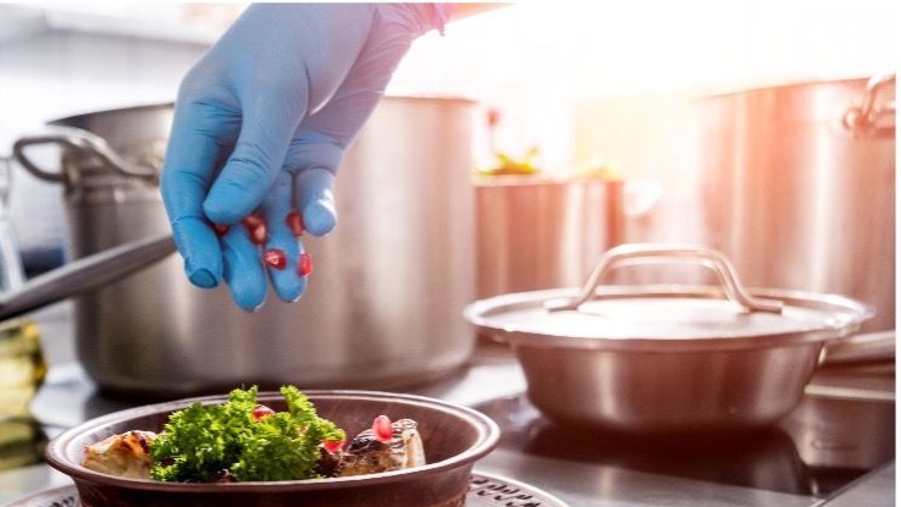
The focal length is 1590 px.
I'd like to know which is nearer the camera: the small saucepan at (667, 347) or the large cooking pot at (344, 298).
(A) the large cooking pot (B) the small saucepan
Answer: (B) the small saucepan
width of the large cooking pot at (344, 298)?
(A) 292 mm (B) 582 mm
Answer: (A) 292 mm
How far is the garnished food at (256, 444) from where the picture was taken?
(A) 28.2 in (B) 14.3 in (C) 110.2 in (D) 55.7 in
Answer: (A) 28.2 in
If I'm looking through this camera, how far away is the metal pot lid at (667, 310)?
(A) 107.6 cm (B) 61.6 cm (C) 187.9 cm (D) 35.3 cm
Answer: (A) 107.6 cm
